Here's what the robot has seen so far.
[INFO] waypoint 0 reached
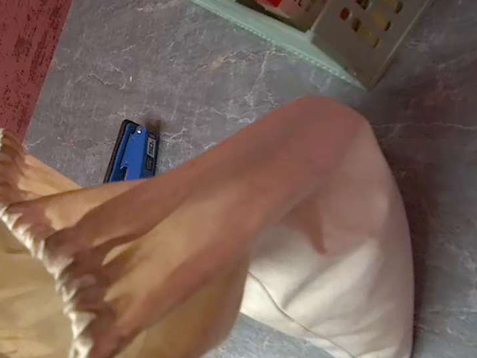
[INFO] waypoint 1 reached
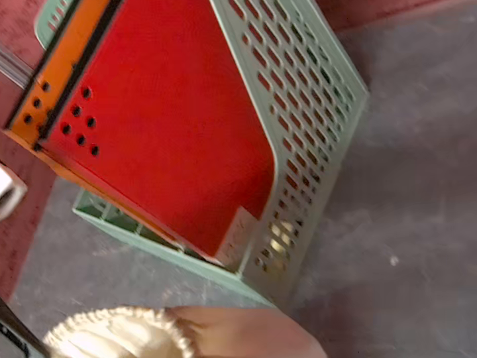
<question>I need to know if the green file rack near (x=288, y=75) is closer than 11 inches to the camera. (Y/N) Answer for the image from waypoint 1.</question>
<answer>N</answer>
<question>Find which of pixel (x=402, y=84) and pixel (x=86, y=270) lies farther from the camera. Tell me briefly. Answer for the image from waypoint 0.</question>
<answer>Pixel (x=402, y=84), by depth.</answer>
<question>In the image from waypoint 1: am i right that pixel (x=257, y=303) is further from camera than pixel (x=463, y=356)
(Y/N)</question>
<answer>Y</answer>
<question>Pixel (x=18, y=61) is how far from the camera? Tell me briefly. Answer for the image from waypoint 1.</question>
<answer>Estimated at 33.8 inches.</answer>
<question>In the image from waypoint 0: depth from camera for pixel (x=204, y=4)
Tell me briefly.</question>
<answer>18.8 inches, roughly.</answer>
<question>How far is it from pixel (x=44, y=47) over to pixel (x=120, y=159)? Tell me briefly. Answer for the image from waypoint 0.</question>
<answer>Close to 16.2 inches.</answer>
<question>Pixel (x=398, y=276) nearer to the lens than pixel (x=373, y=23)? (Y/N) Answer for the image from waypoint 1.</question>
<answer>Y</answer>
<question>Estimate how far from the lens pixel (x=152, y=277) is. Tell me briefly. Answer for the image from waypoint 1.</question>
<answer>Estimated at 24.4 inches.</answer>
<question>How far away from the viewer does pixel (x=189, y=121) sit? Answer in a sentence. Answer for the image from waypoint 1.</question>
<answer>The depth is 15.6 inches.</answer>
